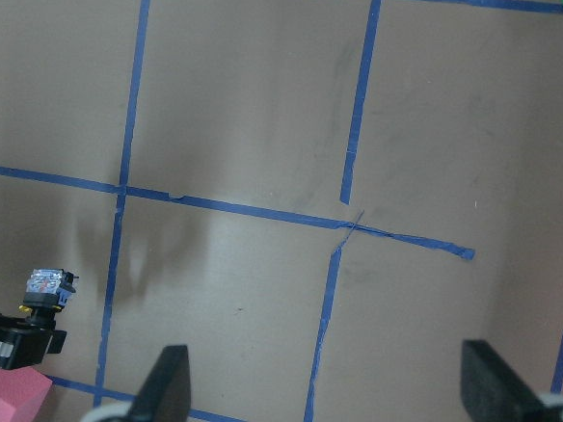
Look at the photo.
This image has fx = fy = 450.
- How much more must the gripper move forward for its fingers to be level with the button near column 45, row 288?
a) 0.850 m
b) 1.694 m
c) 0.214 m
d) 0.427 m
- c)
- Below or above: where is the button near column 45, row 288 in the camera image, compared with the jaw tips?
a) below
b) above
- b)
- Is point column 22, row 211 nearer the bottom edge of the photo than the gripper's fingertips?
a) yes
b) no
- b)
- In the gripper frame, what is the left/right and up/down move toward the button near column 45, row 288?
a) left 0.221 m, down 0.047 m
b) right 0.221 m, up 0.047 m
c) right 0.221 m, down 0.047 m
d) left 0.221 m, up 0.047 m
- a)
